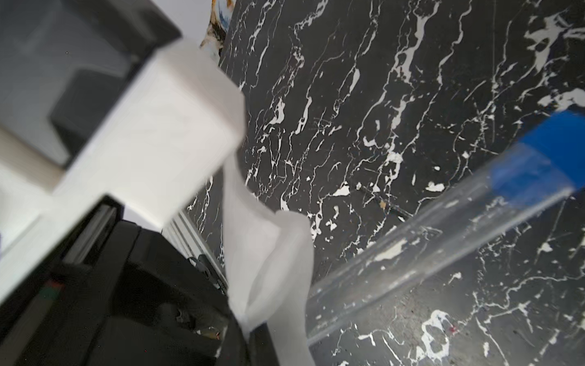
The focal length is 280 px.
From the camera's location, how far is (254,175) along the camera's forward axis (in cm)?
46.4

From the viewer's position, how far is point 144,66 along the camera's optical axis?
0.133 feet

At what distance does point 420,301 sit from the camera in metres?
0.290

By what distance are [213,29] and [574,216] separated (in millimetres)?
607

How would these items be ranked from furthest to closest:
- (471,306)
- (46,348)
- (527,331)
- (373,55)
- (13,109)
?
1. (373,55)
2. (471,306)
3. (527,331)
4. (46,348)
5. (13,109)

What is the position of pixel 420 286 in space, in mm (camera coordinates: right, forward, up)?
(119, 291, -91)

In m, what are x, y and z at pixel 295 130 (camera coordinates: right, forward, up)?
(0.001, 0.406, 0.072)

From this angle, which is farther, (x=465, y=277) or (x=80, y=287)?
(x=465, y=277)

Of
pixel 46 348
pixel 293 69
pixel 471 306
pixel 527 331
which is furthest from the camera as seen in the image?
pixel 293 69

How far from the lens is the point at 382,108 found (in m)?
0.323

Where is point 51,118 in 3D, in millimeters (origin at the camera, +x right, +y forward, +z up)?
(-41, 41, 10)

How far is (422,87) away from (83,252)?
313mm

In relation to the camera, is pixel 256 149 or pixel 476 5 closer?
pixel 476 5

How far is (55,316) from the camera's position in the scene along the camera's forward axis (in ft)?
0.214

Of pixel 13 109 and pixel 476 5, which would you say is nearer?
pixel 13 109

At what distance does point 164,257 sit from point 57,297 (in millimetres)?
36

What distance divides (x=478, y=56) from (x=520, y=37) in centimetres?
2.7

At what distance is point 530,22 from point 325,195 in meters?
0.234

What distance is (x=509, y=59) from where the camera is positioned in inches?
10.05

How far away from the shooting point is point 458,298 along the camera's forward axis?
0.270 meters

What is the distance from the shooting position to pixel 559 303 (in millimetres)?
232

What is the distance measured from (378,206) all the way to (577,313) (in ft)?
0.494

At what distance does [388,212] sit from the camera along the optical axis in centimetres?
31.3
